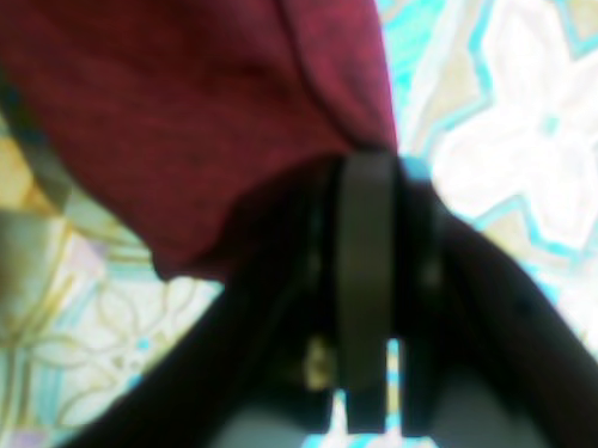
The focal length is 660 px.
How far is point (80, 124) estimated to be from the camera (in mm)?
129

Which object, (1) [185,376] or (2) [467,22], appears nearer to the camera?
(1) [185,376]

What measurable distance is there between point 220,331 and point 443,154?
0.113 metres

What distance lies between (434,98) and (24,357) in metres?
0.115

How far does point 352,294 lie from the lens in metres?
0.092

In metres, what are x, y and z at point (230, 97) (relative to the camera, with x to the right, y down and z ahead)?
(-0.013, -0.025, 0.132)

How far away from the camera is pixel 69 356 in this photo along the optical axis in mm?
150

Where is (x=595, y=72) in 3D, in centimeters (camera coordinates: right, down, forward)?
(8.9, -4.6, 18.9)

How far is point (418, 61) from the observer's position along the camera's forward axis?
0.167 m

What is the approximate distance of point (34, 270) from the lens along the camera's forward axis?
144 millimetres

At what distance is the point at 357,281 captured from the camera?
0.091 metres

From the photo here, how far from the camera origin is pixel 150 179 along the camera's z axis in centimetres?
13.2

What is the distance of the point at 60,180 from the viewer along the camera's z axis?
0.140m

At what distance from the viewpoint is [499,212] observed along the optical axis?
0.610ft

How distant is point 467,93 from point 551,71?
30 millimetres

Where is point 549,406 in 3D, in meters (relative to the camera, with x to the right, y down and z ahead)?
(0.025, 0.018, 0.063)

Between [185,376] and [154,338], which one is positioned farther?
[154,338]

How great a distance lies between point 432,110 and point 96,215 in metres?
0.087
